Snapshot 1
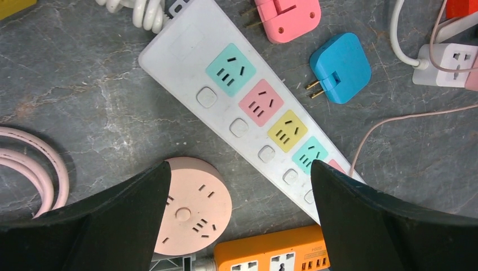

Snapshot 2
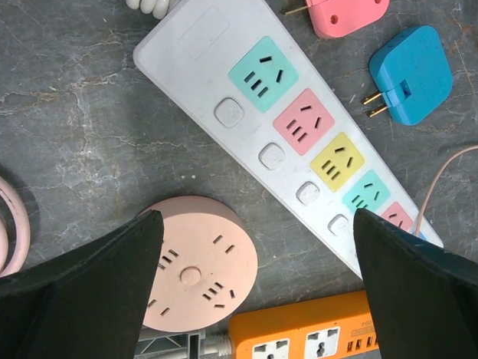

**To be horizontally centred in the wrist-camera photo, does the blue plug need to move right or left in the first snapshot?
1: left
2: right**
1: left

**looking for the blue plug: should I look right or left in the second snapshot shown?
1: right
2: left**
1: right

